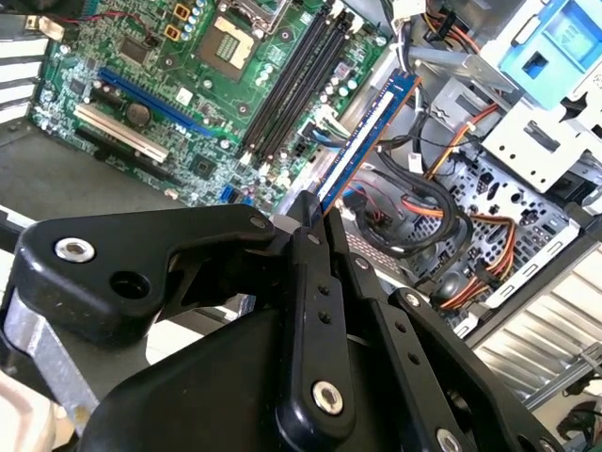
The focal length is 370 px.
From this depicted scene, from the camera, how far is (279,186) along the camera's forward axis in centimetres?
38.9

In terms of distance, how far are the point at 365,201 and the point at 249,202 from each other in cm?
12.1

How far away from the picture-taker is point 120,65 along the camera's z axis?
0.330 m

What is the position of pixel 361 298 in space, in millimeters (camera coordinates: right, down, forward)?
(17, 20, 103)

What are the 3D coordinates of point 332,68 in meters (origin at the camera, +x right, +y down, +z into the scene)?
(0.029, -0.141, 0.334)

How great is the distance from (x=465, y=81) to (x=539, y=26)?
11.9 centimetres

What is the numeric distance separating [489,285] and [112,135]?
1.152 feet

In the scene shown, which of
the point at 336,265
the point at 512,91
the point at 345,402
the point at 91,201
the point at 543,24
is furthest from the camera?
the point at 91,201

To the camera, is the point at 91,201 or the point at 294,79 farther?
the point at 294,79

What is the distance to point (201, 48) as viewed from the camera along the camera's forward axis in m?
0.325

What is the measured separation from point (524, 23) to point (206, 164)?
0.927 ft

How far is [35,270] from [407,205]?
345 millimetres

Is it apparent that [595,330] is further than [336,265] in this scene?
Yes

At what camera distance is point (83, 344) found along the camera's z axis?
2.54 inches

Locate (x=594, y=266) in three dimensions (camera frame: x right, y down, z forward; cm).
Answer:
(37.9, 5.2, 47.5)

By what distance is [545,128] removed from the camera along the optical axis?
22.6 cm

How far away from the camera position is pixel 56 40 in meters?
0.305

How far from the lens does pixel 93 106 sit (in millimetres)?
345

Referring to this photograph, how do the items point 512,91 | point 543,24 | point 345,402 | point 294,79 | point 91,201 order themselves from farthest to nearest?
point 294,79, point 91,201, point 512,91, point 543,24, point 345,402

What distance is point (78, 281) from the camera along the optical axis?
0.064m

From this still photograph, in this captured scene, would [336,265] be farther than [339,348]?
Yes

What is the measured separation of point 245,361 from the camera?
70 mm

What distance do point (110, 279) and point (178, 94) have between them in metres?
0.315
